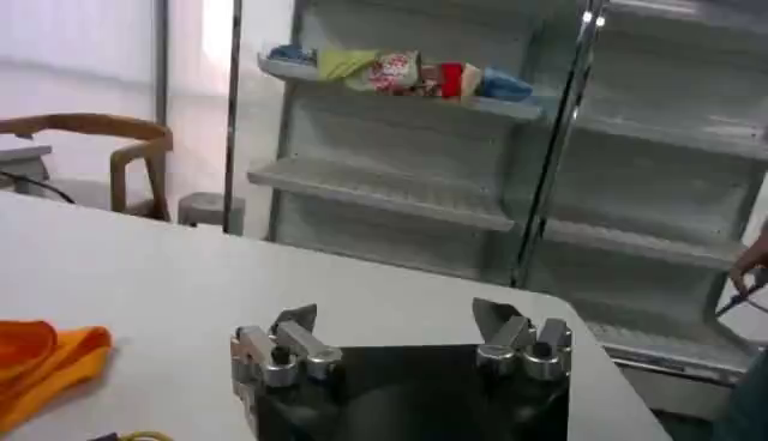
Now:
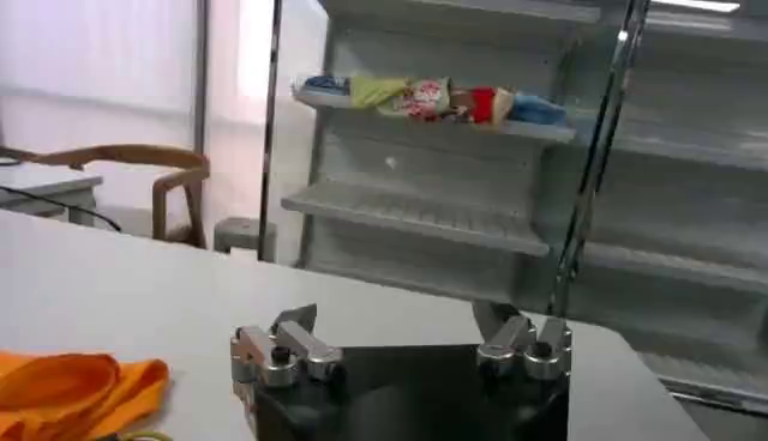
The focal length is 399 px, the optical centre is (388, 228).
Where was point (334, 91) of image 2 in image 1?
[300, 62]
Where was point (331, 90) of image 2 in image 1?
[298, 61]
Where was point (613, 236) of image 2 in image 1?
[575, 213]
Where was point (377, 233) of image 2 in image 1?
[346, 209]
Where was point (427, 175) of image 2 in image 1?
[397, 151]
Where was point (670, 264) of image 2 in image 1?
[627, 240]
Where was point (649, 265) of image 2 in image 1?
[608, 241]
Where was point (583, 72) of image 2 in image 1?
[551, 50]
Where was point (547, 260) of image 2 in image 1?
[512, 236]
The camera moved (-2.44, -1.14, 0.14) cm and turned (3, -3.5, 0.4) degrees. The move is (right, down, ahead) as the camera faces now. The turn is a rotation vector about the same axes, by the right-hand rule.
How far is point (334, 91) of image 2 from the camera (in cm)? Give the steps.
In image 1: (300, 62)
Lens distortion: small
Corrected for the turn = (300, 62) rotated by (-3, 3.5, -0.4) degrees = (326, 88)
Disparity in x = 326 - 334 = -8 px, too small to triangulate
Depth by eye ≈ 130.0 cm
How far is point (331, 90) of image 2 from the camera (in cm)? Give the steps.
In image 1: (298, 61)
Lens distortion: small
Corrected for the turn = (298, 61) rotated by (-3, 3.5, -0.4) degrees = (324, 87)
Disparity in x = 324 - 331 = -7 px, too small to triangulate
Depth by eye ≈ 130.8 cm
